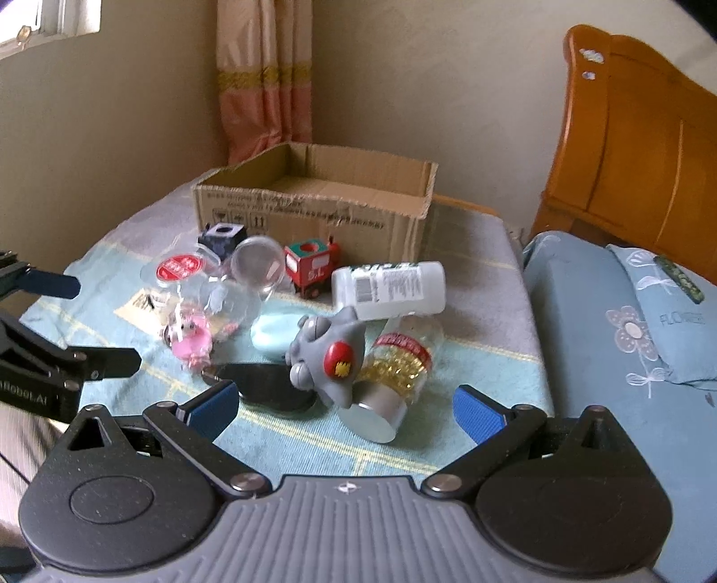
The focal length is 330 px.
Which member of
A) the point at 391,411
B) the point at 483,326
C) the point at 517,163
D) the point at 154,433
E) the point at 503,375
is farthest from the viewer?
the point at 517,163

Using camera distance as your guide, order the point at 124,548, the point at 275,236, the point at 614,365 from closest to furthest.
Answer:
the point at 124,548 < the point at 275,236 < the point at 614,365

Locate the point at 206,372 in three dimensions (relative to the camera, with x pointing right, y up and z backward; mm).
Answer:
(-104, -48, -227)

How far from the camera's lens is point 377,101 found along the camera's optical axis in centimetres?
88.7

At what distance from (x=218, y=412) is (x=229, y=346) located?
0.528 ft

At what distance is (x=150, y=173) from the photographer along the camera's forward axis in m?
0.641

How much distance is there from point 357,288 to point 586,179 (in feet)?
2.504

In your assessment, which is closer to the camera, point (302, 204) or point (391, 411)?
point (391, 411)

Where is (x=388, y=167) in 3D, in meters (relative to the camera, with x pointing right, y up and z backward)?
(0.066, 0.221, -0.493)

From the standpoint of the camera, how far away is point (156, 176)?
26.01 inches

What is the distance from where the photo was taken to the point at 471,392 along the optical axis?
0.117m

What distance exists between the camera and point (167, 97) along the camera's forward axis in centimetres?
58.5

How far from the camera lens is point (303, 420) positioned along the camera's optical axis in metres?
0.216

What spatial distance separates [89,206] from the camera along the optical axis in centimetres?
51.4

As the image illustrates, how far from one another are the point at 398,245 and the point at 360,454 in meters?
0.190

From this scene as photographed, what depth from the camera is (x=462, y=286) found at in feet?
1.140

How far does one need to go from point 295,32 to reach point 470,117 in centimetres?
54.9

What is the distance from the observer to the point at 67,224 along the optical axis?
473 millimetres

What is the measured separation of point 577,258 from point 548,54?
599mm

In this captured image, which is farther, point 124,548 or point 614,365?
point 614,365

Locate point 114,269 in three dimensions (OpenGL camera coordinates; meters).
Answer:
(-0.282, 0.046, -0.331)

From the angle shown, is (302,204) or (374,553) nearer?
(374,553)

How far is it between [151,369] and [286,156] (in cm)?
41.6
